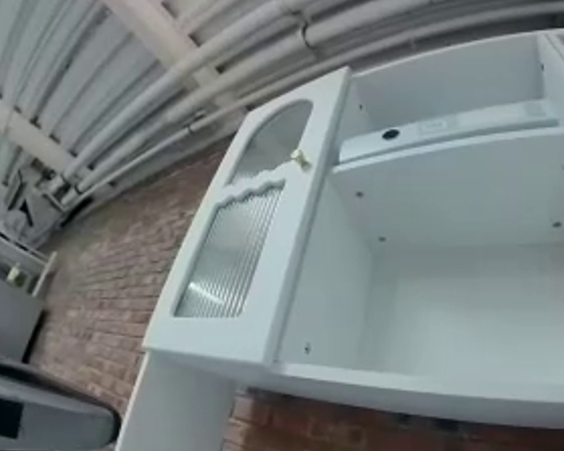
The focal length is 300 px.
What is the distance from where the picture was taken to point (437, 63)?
618 millimetres

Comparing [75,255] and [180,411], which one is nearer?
[180,411]

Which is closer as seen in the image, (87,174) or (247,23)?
(247,23)

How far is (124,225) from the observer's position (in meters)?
2.12

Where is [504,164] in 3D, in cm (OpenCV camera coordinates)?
(31.4, -10.0, 38.5)

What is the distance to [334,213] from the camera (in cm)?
52.1

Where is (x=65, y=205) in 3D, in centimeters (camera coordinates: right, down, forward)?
(-233.8, -31.0, 300.5)

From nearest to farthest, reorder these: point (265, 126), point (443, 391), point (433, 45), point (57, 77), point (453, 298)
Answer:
point (443, 391) → point (453, 298) → point (265, 126) → point (433, 45) → point (57, 77)

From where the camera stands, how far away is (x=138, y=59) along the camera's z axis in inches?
81.85

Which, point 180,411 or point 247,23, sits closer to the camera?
point 180,411

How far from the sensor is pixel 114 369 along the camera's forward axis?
3.830 ft

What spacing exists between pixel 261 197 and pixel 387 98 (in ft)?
1.39

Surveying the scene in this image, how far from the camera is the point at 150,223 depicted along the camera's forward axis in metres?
1.82

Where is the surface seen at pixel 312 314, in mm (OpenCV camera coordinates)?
(43, 125, 415)

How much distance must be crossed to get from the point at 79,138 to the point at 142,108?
5.117ft

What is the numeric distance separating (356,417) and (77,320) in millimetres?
1900

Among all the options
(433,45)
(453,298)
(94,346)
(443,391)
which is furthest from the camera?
(94,346)

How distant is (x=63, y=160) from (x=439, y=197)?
3705 mm

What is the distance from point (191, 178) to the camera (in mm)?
1853

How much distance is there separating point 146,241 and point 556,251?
179.9cm

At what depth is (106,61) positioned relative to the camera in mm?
2118

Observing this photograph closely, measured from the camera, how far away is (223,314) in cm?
41.9

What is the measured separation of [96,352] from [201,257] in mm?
1265
